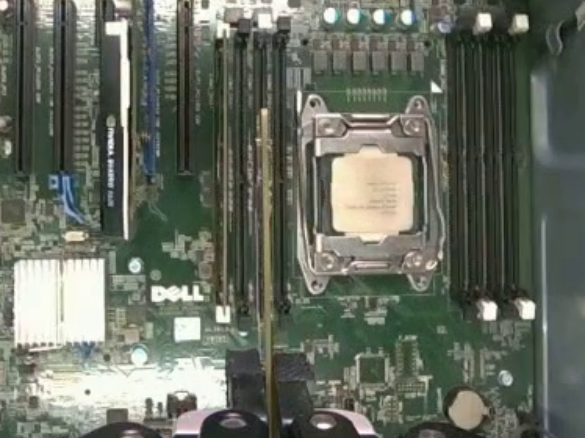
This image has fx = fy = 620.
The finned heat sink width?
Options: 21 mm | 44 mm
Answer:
44 mm
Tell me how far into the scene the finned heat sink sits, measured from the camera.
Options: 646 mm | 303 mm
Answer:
303 mm
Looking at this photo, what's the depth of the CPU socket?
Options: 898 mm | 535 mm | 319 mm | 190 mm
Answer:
319 mm
